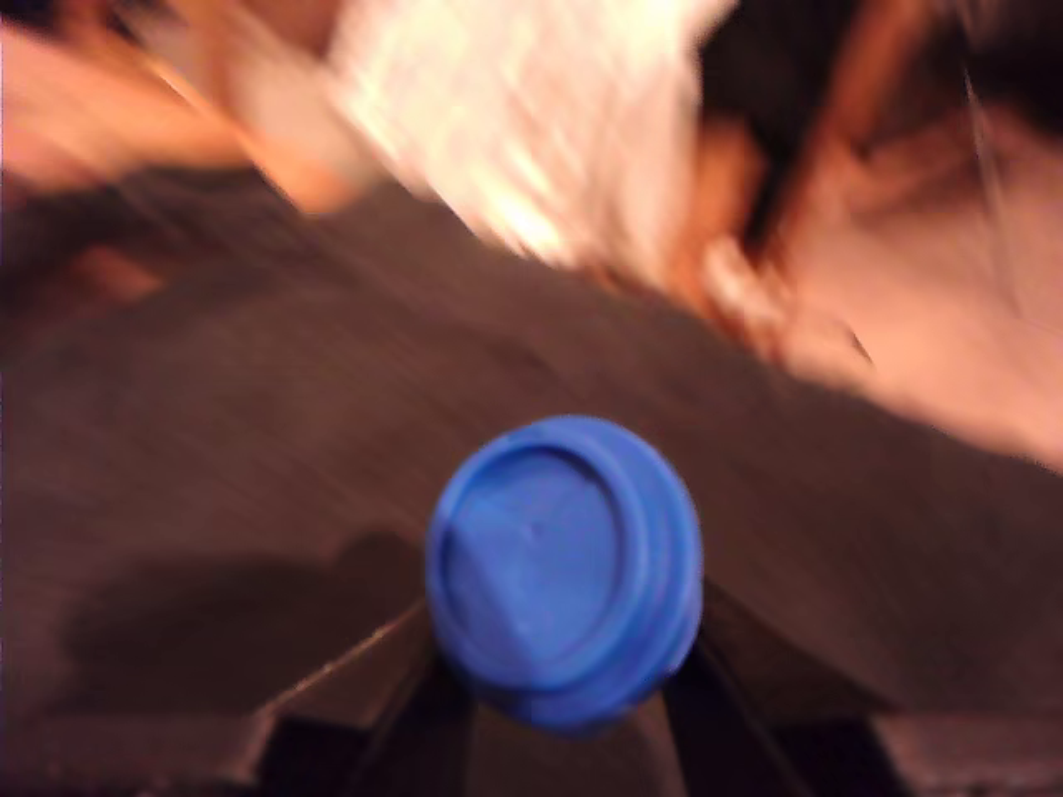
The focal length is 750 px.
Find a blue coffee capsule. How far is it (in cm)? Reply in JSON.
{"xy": [565, 573], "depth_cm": 8.2}
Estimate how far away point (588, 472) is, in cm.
8.6
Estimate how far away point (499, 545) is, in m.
0.087
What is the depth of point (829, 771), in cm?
6.0
